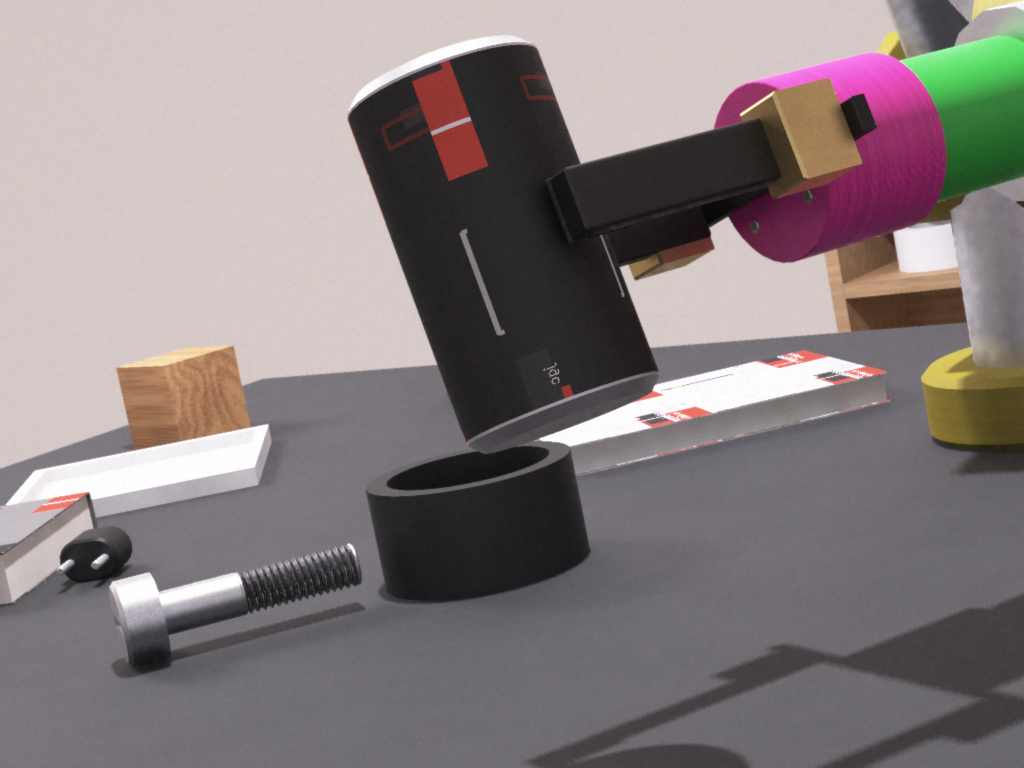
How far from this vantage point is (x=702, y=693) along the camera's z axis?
798mm

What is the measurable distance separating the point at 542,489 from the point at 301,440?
0.533 meters

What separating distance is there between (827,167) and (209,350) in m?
0.926

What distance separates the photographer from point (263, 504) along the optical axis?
131.5 centimetres

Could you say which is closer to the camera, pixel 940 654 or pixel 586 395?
pixel 586 395

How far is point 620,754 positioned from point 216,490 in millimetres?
669

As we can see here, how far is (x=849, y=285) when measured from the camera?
2.631 meters

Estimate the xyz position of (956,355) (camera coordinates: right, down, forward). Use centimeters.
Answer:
(22.5, -1.4, 115.7)

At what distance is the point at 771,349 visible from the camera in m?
1.513

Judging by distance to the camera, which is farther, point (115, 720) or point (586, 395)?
point (115, 720)

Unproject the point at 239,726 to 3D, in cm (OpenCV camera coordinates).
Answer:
(-10.4, 13.0, 87.0)

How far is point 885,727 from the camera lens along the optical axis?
0.726m

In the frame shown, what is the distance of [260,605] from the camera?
1.006 meters

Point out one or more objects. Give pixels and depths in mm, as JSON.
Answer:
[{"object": "block", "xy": [183, 396], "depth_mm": 1576}]

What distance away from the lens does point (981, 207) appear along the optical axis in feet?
3.562

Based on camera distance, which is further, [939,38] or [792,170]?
[939,38]

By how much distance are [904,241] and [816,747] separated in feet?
6.413

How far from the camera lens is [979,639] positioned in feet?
2.617
